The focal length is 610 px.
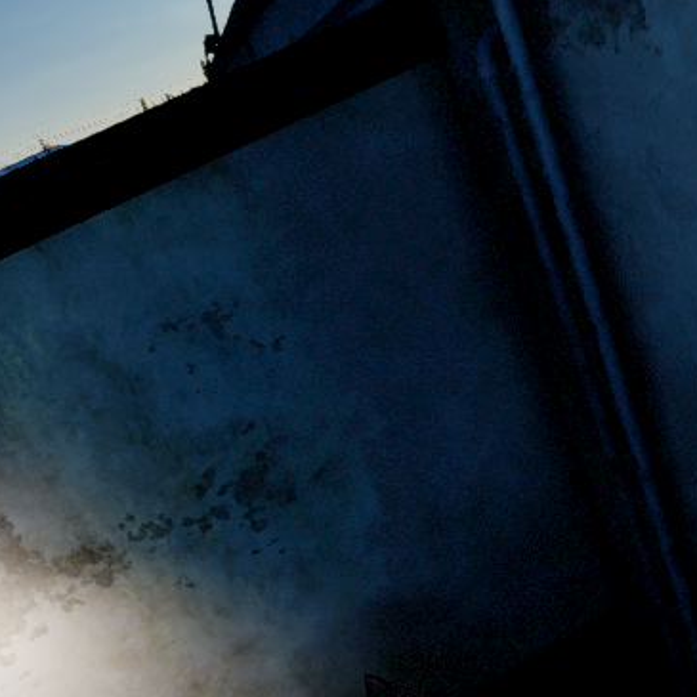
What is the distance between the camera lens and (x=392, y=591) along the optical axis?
3.24 m

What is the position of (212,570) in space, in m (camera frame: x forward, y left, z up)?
(2.92, 0.64, -1.03)

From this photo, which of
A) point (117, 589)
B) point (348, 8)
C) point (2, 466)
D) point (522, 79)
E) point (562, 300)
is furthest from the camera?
point (348, 8)

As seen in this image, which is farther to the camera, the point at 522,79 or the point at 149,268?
the point at 149,268

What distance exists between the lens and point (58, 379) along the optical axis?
246 centimetres

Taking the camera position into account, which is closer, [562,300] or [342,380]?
[562,300]

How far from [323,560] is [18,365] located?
1.67m

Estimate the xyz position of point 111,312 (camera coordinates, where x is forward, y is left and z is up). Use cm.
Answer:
(243, 96, 15)

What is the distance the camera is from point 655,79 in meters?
1.51

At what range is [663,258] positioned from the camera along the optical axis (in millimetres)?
1843

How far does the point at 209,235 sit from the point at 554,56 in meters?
1.41

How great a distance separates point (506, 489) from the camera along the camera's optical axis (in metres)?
3.23

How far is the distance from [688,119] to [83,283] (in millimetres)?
2097

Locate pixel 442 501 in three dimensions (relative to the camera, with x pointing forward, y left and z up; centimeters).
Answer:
(314, -46, -75)

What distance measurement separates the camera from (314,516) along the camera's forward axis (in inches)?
117

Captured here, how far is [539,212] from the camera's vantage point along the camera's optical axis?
2.16 metres

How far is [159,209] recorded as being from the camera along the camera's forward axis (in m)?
2.35

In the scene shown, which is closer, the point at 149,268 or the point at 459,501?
the point at 149,268

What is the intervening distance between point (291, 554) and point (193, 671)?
75cm

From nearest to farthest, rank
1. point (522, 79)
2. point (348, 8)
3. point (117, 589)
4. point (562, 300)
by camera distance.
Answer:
point (522, 79)
point (562, 300)
point (117, 589)
point (348, 8)

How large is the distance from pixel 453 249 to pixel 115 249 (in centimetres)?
144

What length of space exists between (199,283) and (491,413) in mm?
1547

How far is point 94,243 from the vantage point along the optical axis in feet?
7.64
